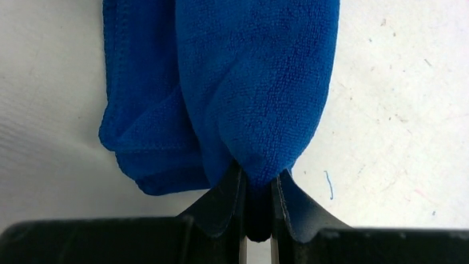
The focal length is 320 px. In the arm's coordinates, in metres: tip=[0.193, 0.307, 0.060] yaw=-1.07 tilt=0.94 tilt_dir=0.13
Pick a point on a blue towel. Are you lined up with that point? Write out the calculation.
Blue towel: pixel (220, 19)
Spot straight below the gripper: (223, 155)
Offset right in the picture ~ -0.019 m
Offset up in the picture ~ 0.067 m
Picture right, in the arm's axes = (cos(yaw), sin(yaw)) = (cos(-1.07), sin(-1.07)) = (0.480, -0.877)
Picture up, in the arm's axes = (-sin(yaw), cos(yaw)) = (0.877, 0.480)
Move = offset right * picture right + offset up * picture up = -0.019 * (0.480, -0.877) + 0.067 * (0.877, 0.480) = (0.050, 0.049) m
Target = tip + move = (0.193, 0.307) + (0.050, 0.049) = (0.243, 0.356) m
Distance to move = sqrt(0.050**2 + 0.049**2) = 0.070 m
Lined up (within 0.02 m)? 0.070 >= 0.02, so no
